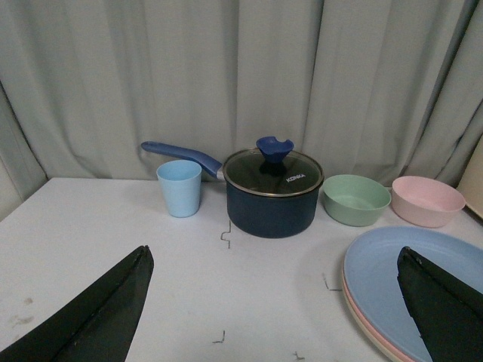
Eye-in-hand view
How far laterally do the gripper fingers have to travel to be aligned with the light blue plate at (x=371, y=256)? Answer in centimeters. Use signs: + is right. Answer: 18.4
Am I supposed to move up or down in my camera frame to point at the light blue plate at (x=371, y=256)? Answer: down
